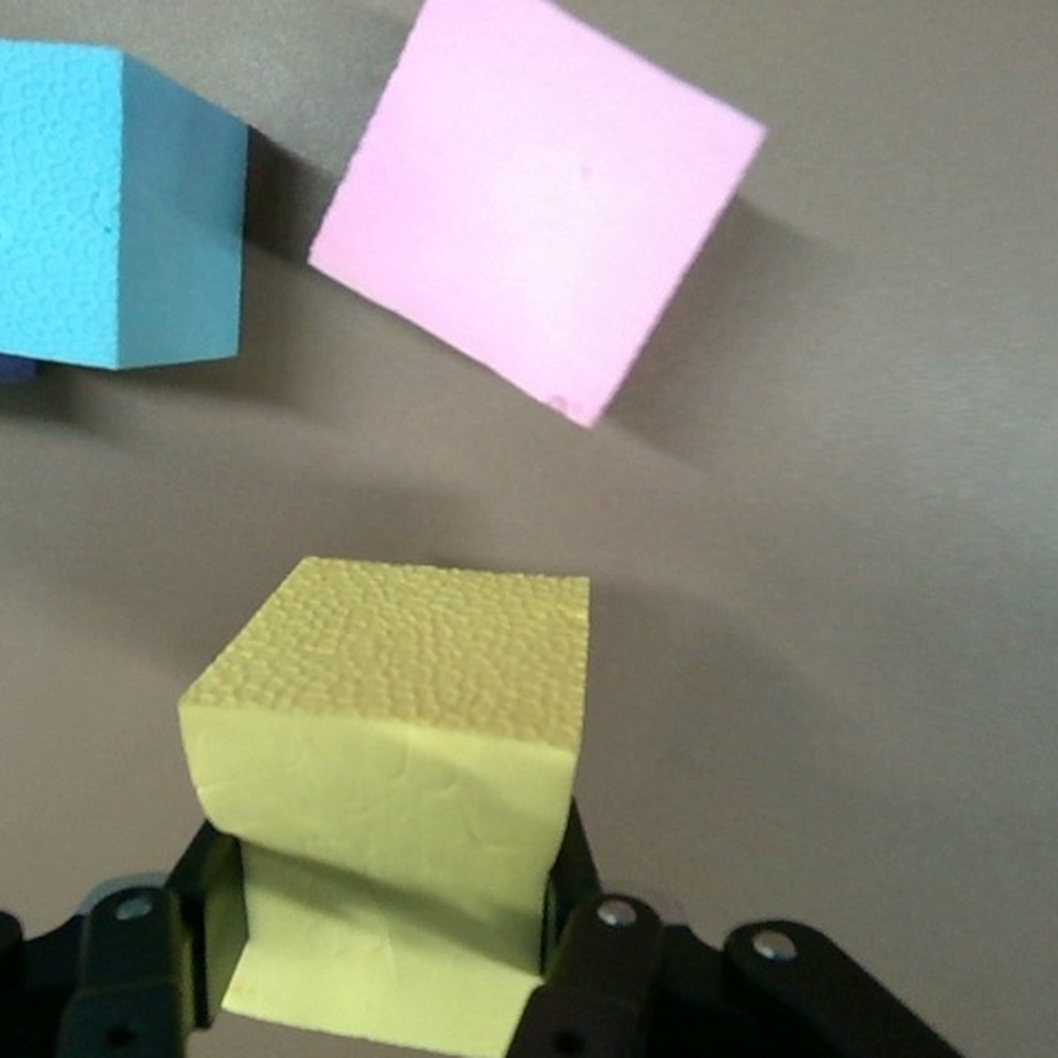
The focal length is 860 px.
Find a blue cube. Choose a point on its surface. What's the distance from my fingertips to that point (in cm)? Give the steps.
Where the fingertips would meet: at (397, 863), depth ~ 16.4 cm
Blue cube: at (49, 188), depth ~ 16.6 cm
Forward = object depth - fingertip depth = 16.6 - 16.4 = 0.2 cm
Right of the fingertips ~ -6.8 cm
Down from the fingertips ~ -13.1 cm
Straight-line distance = sqrt(forward**2 + right**2 + down**2) = sqrt(0.2**2 + (-6.8)**2 + (-13.1)**2) = 14.8 cm
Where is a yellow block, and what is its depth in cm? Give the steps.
Pixel: (383, 734)
Edge pixels: (199, 793), (565, 821)
Size in pixels = sqrt((565 - 199)**2 + (821 - 793)**2) = 367 px
Actual size ~ 5.6 cm
Depth = focal length * actual size / size in pixels = 860 * 5.6 / 367 = 13.1 cm
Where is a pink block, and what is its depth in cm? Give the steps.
Pixel: (535, 193)
Edge pixels: (379, 106), (679, 279)
Size in pixels = sqrt((679 - 379)**2 + (279 - 106)**2) = 346 px
Actual size ~ 6.3 cm
Depth = focal length * actual size / size in pixels = 860 * 6.3 / 346 = 15.7 cm
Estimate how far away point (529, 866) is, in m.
0.13
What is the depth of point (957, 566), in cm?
21.7
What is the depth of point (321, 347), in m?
0.23
